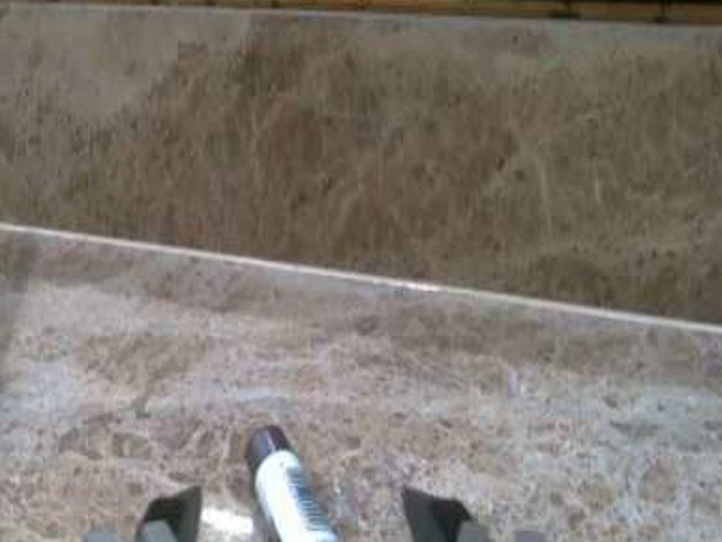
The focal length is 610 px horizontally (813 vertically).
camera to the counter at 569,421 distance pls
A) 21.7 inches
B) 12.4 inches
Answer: B)
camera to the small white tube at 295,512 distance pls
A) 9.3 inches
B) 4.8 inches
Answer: A)
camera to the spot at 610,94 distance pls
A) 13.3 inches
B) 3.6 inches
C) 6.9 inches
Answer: A)
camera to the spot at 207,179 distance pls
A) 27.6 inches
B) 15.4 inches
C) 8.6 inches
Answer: B)
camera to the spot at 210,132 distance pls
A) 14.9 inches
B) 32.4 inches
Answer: A)
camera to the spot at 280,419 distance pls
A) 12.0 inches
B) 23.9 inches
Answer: A)
